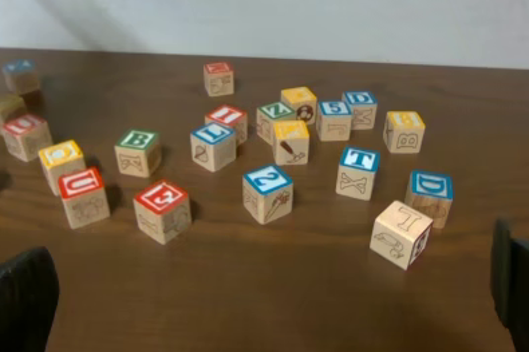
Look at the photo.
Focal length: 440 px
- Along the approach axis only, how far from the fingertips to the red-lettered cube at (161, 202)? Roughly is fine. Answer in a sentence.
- Ignoring sideways offset, the red-lettered cube at (161, 202) is ahead of the fingertips along the gripper's axis by 19 centimetres.
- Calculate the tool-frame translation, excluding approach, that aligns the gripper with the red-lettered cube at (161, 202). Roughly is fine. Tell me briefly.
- Move 8 centimetres to the left and 11 centimetres down.
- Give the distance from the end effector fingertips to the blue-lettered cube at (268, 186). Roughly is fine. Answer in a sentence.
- Right now, the blue-lettered cube at (268, 186) is 24 centimetres from the gripper tips.
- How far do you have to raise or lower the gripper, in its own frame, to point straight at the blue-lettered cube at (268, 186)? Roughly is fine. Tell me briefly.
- You'd move 11 centimetres down.
